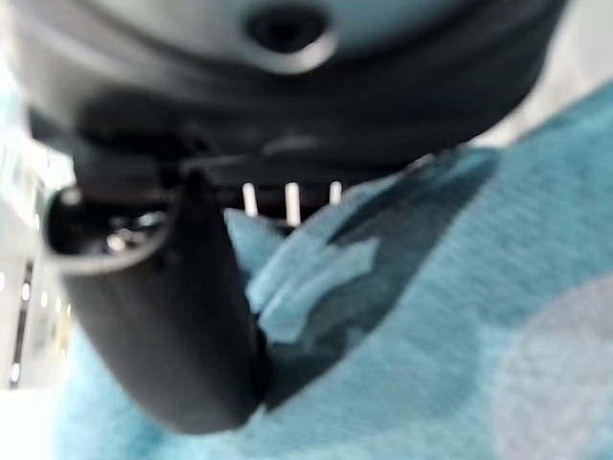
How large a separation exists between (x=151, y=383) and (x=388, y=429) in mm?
62

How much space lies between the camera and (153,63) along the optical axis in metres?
0.048

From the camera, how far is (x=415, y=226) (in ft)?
0.282

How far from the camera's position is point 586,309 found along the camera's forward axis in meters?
0.066

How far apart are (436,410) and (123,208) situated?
3.52 inches

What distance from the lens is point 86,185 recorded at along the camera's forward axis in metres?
0.059

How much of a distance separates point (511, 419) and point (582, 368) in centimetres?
1.9

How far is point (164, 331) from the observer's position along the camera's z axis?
0.061 metres

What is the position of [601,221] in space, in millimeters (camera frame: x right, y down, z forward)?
(70, -4, 67)

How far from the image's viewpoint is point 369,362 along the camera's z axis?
0.082 meters

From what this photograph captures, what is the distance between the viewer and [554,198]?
7.2 centimetres

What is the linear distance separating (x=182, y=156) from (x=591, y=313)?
0.098 meters

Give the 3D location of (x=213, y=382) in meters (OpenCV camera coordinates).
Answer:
(-0.023, 0.036, 0.072)

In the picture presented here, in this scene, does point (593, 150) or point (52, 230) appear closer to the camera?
point (52, 230)

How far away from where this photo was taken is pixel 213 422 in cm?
8.0

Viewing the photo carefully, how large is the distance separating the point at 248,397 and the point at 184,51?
0.083 meters

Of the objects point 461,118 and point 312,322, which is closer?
point 461,118

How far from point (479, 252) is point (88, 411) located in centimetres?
14.7

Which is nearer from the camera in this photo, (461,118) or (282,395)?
(461,118)

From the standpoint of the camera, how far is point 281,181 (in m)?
0.082

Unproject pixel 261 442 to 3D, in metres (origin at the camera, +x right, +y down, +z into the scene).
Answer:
(-0.013, 0.061, 0.088)
